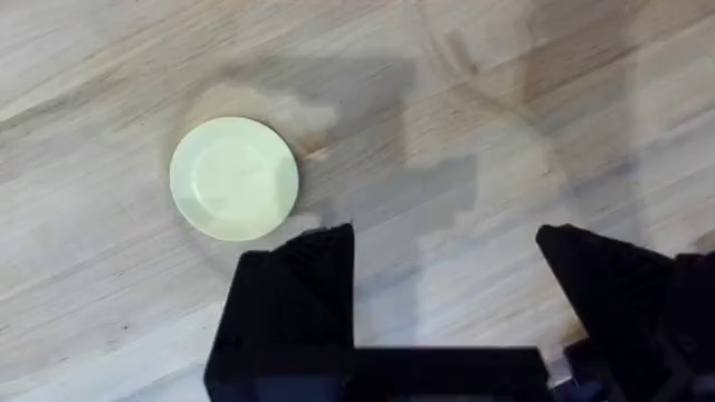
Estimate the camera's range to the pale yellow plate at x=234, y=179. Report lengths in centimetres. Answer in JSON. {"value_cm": 37.7}
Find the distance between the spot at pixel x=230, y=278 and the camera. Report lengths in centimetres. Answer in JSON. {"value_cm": 40.8}
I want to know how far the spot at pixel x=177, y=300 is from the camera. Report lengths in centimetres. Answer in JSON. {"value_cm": 39.9}
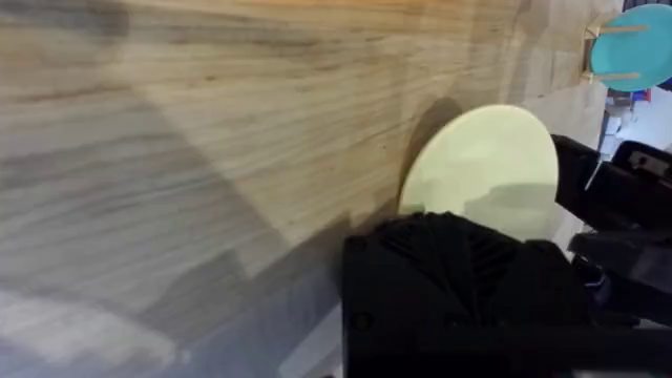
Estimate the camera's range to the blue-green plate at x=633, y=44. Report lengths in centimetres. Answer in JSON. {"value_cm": 54.5}
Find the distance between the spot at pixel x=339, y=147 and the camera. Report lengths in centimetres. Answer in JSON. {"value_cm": 15.4}
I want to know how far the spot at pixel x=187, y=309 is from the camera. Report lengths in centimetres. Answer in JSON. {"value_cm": 11.1}
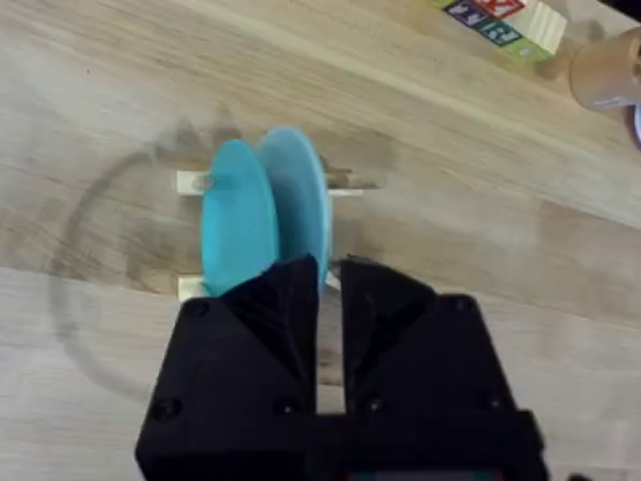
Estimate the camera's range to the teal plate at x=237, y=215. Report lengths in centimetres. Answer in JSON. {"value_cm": 26.0}
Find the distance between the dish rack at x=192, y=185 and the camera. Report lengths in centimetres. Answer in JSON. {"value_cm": 30.3}
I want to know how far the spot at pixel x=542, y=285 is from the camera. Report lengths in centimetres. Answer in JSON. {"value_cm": 42.2}
